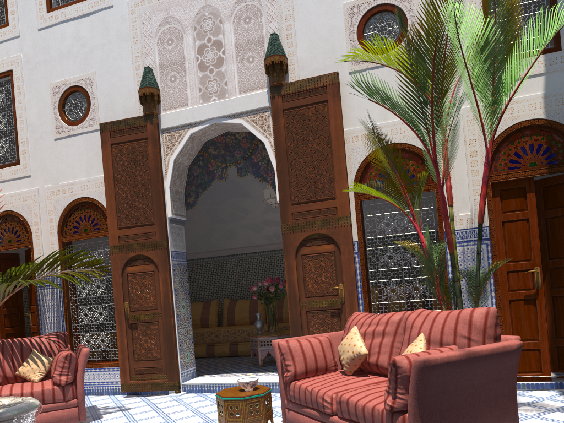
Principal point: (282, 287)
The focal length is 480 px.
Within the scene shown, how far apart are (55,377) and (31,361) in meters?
0.34

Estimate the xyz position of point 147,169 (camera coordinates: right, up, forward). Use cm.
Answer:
(-121, 106, 433)

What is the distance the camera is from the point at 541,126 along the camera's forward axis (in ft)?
11.2

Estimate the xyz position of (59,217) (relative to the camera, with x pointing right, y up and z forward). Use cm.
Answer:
(-219, 69, 474)

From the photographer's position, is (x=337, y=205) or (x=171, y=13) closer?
(x=337, y=205)

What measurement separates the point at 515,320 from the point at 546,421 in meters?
0.99

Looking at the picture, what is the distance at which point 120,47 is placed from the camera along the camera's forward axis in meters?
4.49

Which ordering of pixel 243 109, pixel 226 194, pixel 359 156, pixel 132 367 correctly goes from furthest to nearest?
pixel 226 194 > pixel 132 367 > pixel 243 109 > pixel 359 156

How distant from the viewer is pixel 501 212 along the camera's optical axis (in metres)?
3.52

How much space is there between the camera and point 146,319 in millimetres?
4364

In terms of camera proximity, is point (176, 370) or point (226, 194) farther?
point (226, 194)

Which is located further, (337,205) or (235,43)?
(235,43)

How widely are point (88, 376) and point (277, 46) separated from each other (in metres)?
3.44

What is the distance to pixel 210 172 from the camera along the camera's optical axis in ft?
14.9

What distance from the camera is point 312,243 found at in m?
3.88

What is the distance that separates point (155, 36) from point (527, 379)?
423cm

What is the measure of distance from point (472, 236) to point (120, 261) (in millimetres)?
2998

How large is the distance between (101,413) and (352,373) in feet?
7.12

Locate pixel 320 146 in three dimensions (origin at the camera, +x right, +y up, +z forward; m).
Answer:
(0.31, 1.12, 3.84)

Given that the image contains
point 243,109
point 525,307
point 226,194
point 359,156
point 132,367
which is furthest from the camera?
point 226,194

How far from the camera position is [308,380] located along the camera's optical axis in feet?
9.18

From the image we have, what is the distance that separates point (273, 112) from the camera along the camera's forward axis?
13.0ft

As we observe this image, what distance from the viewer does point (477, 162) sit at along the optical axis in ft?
11.6
